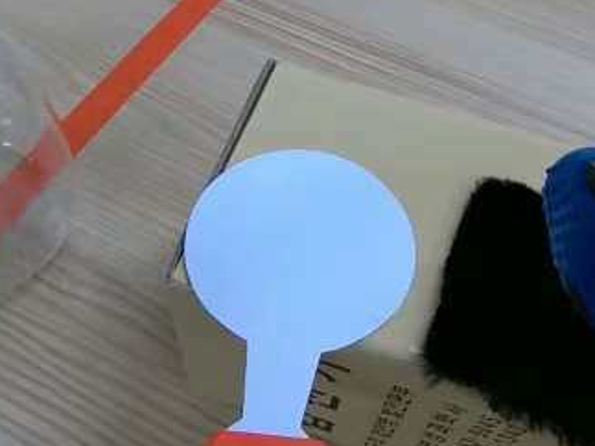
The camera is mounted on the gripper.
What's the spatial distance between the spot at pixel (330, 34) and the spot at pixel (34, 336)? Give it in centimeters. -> 25.0 centimeters
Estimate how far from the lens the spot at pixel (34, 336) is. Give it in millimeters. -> 333 millimeters
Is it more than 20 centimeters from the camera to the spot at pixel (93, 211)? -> yes
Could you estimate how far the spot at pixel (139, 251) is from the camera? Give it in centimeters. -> 36.6 centimeters
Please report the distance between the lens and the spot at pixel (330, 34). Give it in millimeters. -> 450 millimeters
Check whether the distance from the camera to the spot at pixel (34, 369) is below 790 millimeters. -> yes
